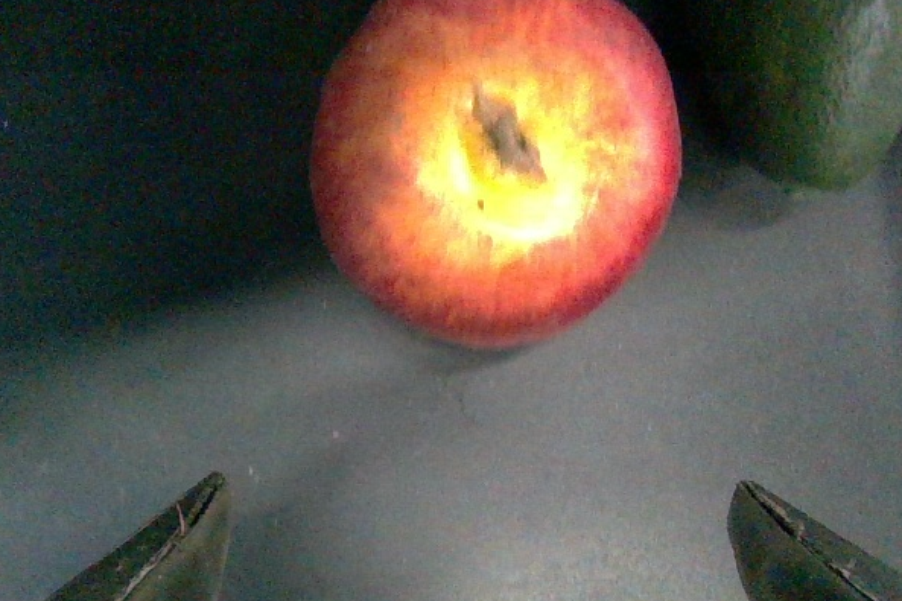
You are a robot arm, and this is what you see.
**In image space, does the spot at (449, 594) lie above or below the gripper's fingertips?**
In the photo, the spot at (449, 594) is below the gripper's fingertips.

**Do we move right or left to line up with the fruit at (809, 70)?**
To bring the tool in line with the fruit at (809, 70), nudge it right.

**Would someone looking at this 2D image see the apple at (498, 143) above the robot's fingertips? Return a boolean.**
True.

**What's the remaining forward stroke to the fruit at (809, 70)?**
The gripper's remaining advance to be level with the fruit at (809, 70) is 2.6 in.

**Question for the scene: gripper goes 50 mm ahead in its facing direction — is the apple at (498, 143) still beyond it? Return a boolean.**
False

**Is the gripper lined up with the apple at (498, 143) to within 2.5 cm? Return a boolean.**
False

